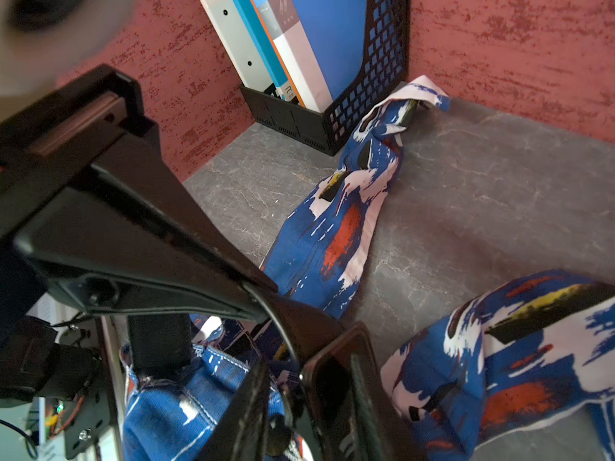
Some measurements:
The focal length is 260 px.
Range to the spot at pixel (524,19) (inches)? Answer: Roughly 14.0 inches from the viewpoint.
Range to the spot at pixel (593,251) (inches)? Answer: Roughly 11.9 inches from the viewpoint.
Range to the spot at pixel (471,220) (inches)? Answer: Roughly 14.3 inches from the viewpoint.
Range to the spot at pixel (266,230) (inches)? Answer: Roughly 18.2 inches from the viewpoint.
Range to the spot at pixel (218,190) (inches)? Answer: Roughly 21.8 inches from the viewpoint.
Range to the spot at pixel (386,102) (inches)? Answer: Roughly 16.4 inches from the viewpoint.
